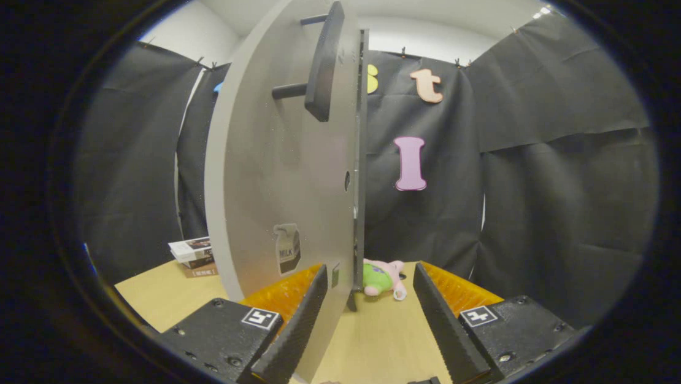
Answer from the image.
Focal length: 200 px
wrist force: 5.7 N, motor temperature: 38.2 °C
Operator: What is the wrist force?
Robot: 5.7 N
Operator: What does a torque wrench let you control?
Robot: How tightly a bolt is turned
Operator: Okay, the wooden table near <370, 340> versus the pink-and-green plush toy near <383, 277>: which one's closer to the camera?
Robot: The nearer one is the wooden table.
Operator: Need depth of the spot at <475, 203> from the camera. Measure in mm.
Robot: It's 1003 mm away.
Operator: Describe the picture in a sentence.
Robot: A fisheye view past a gripper's two jaws shows a grey door with a dark handle standing over a light wooden surface, with a pink and green soft toy behind and black curtains with colourful letters on them.
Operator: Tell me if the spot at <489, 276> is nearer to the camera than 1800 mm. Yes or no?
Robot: Yes.
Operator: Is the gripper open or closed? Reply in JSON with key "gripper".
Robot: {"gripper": "open"}
